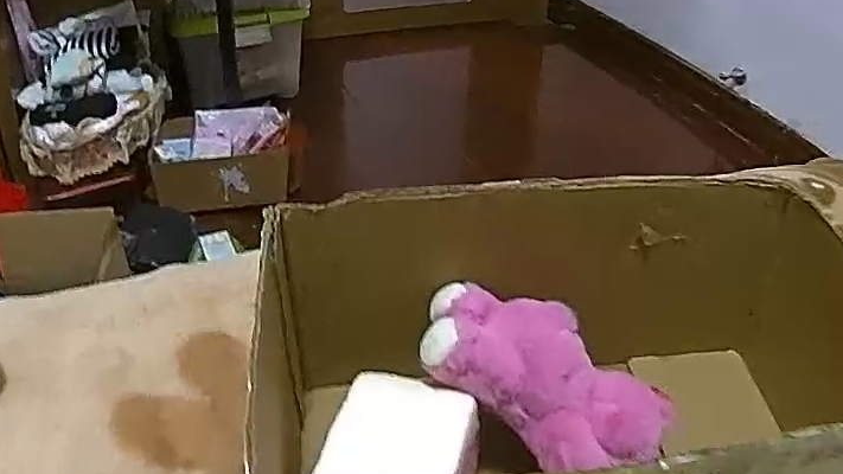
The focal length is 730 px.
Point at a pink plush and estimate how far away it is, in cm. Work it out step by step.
Location: (518, 358)
Edge pixels: (508, 424), (579, 337)
Span in pixels = √((579 − 508)² + (424 − 337)²) = 112 px
Physical span ≈ 4.6 cm
Depth = focal length × physical span / span in pixels = 730 × 4.6 / 112 = 30.0 cm
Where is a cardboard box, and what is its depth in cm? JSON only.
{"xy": [809, 390], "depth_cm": 30.3}
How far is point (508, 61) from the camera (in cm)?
192.7
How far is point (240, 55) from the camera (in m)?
1.500
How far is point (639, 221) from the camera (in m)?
0.315
